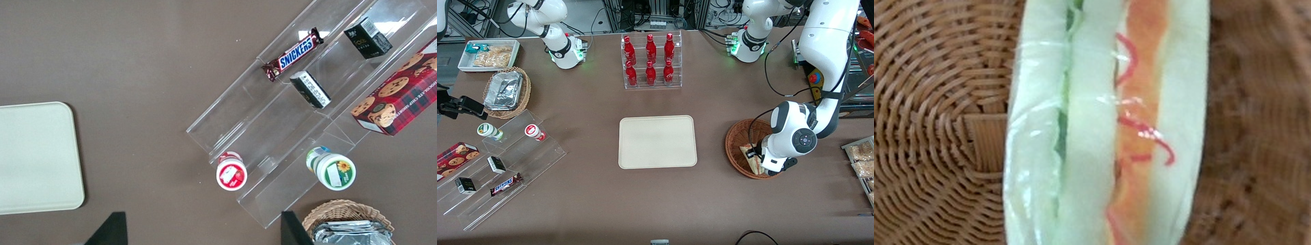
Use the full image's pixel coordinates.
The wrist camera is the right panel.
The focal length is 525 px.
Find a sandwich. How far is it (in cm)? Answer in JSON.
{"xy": [1111, 147], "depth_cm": 12.9}
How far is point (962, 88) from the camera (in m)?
0.238
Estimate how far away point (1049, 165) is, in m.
0.128
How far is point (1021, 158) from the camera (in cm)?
12.9
